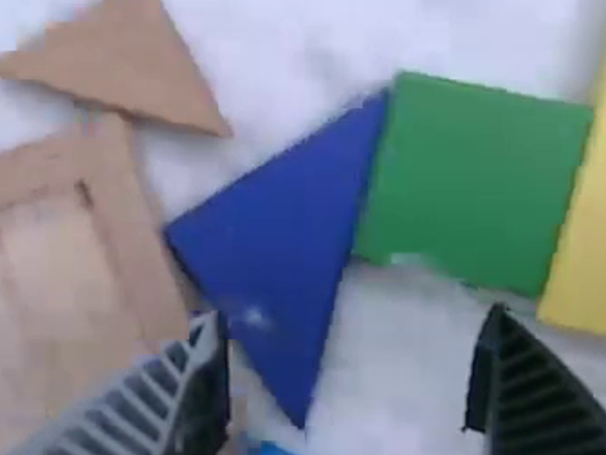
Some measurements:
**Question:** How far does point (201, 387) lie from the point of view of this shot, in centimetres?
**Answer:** Depth: 11.5 centimetres.

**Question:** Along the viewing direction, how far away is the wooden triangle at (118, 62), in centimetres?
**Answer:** 16.9 centimetres, roughly.

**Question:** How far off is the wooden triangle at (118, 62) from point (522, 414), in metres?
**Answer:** Roughly 0.108 metres in a straight line.

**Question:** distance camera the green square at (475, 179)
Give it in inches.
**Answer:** About 6.5 inches.

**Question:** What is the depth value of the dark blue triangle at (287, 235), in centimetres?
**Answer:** Maybe 16.8 centimetres.

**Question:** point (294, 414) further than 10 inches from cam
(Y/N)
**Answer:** N

